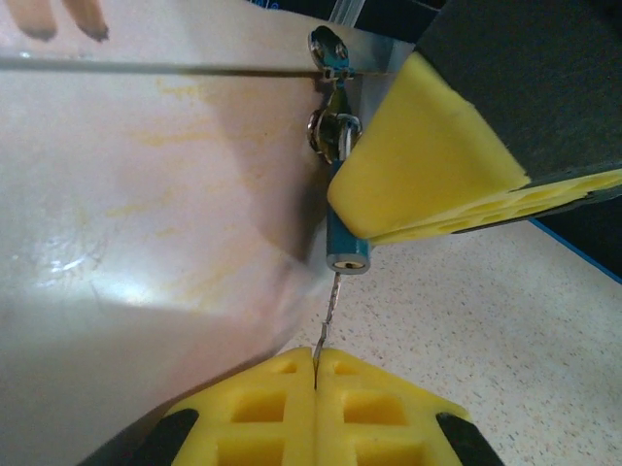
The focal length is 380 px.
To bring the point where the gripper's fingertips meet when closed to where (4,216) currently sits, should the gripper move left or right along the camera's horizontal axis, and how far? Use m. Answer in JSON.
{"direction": "left", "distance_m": 0.038}

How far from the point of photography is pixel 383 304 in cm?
29.0

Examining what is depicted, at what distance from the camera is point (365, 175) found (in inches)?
3.45

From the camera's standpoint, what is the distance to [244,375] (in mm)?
76

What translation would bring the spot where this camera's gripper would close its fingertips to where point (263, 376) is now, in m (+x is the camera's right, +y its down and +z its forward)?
(-0.011, -0.005, -0.017)

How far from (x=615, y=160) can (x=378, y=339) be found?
0.693 feet

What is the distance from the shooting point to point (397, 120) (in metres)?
0.082

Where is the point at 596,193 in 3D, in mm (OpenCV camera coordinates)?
(71, -10, 93)

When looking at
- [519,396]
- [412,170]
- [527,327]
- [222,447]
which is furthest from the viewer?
[527,327]

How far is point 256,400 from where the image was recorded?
7.2cm

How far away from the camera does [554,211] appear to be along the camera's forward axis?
11.2cm

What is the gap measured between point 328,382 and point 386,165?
1.87 inches

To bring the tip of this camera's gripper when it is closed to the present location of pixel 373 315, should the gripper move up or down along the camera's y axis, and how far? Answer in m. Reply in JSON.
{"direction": "down", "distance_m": 0.026}

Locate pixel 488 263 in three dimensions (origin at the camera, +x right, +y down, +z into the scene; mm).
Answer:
(198, 35, 420)

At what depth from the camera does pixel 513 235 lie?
0.519m

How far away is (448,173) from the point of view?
7.7 cm

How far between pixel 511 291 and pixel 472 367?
0.495ft

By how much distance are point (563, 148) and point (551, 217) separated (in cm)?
66.7

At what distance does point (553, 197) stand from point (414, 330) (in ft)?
0.682

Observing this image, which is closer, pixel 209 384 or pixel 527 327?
pixel 209 384

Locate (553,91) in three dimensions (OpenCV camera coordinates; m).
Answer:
(0.045, -0.026, 0.070)

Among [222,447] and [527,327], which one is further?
[527,327]

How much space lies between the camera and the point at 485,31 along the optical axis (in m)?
0.074

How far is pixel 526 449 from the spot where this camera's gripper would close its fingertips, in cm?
22.2

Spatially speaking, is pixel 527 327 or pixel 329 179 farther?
pixel 527 327

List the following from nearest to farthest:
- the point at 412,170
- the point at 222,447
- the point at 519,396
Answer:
the point at 222,447 < the point at 412,170 < the point at 519,396

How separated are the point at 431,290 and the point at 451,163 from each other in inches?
10.83
